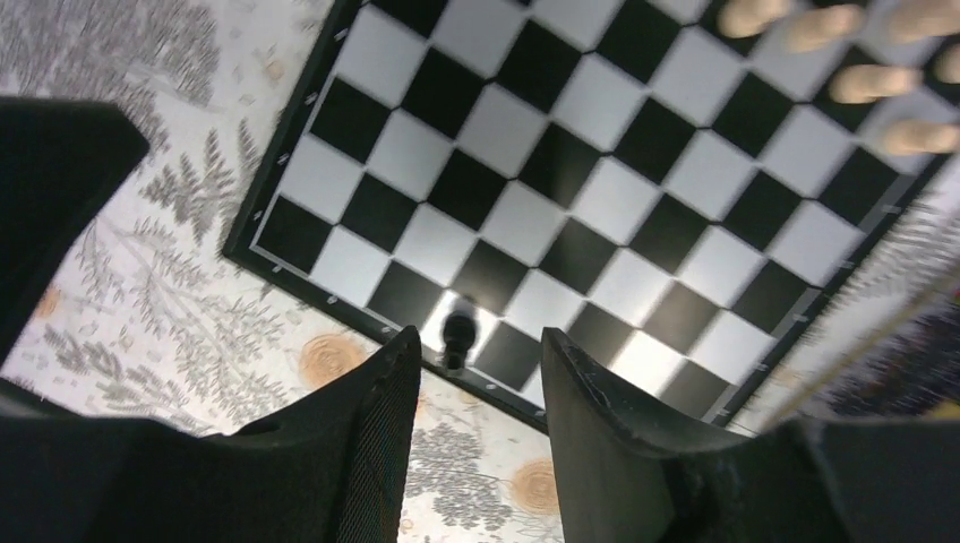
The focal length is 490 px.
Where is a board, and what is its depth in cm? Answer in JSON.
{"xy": [598, 169], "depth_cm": 23.0}
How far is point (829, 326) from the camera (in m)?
0.265
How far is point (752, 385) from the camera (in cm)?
25.9
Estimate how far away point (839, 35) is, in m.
0.194
